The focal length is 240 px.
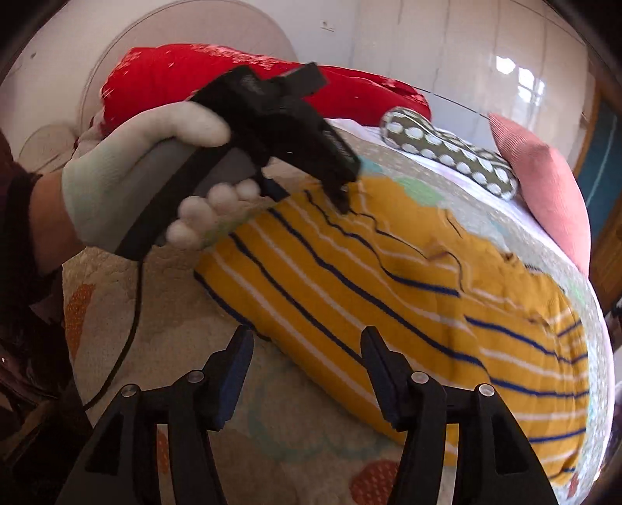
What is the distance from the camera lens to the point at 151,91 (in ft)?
1.21

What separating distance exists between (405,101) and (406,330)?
3.417ft

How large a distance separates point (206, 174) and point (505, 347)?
0.825ft

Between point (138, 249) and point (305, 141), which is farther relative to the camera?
point (305, 141)

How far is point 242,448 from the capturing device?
10.5cm

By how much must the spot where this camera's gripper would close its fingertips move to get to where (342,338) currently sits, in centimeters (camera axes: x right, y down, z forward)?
(2.2, 0.9, 1.8)

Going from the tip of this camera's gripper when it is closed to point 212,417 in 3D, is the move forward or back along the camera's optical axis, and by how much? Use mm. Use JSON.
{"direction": "back", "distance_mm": 69}

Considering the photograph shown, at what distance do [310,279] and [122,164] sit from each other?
5.83 inches

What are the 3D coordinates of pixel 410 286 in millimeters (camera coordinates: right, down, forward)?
(79, 14, 170)

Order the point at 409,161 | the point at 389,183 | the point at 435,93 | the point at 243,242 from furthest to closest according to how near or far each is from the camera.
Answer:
the point at 435,93 > the point at 409,161 > the point at 389,183 > the point at 243,242

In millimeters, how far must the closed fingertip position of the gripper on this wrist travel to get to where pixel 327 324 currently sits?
27

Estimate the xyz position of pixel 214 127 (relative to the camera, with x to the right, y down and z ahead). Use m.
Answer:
(-0.051, -0.077, 0.108)

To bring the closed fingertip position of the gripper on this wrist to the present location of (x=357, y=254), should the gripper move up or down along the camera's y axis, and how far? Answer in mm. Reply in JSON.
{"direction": "up", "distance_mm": 48}

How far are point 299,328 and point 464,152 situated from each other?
0.61 metres

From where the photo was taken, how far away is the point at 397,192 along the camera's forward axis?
26.4cm

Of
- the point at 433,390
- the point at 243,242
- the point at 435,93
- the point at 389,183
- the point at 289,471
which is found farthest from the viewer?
the point at 435,93

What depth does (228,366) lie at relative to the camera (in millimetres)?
83

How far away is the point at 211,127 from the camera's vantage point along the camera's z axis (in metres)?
0.11

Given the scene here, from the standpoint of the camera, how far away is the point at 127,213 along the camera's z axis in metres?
0.09

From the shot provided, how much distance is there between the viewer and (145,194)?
0.10 m

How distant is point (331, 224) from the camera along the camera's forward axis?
0.697ft

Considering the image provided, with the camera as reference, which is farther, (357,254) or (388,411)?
(357,254)

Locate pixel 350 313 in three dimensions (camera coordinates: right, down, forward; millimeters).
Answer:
(30, 31, 160)

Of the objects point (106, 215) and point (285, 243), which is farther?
point (285, 243)

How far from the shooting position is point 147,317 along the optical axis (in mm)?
152

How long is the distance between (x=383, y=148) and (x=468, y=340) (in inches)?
18.14

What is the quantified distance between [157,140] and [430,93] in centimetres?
220.4
